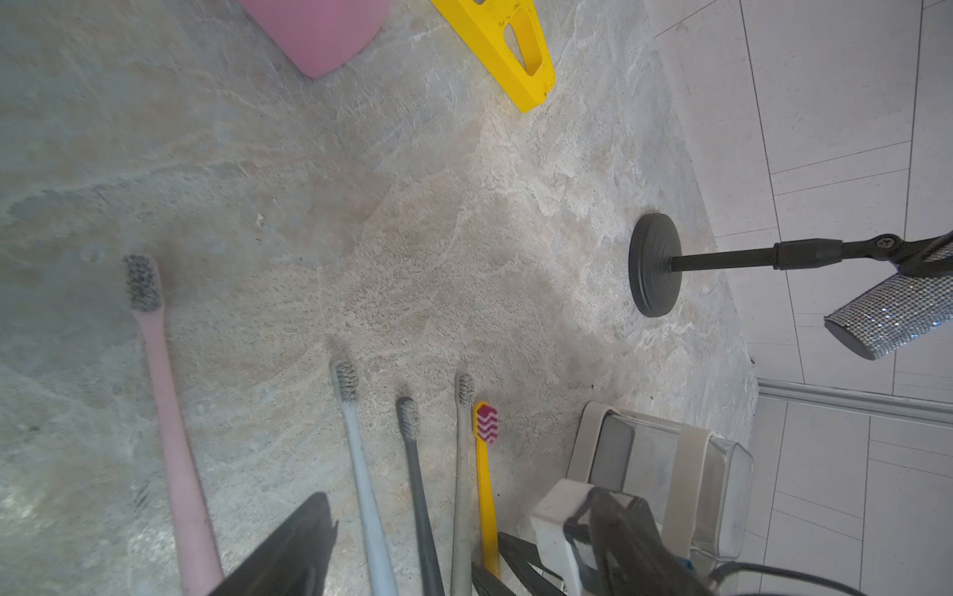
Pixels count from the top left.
Tell me the gap between the fingertips and the yellow toothbrush @ (x=484, y=412). (in inches) Format: JSON
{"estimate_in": 4.8}
How far in the gripper's pointing direction does the black stand @ (x=656, y=261) lie beyond the fingertips? (in inches) Format: JSON
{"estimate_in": 11.4}
How much reach is still needed along the approach axis to get level with the grey toothbrush @ (x=342, y=369)? (in inches) Format: JSON
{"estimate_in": 2.7}
Left of the end effector or right of it, where's the black stand @ (x=656, y=261)? Format: JSON
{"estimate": "right"}
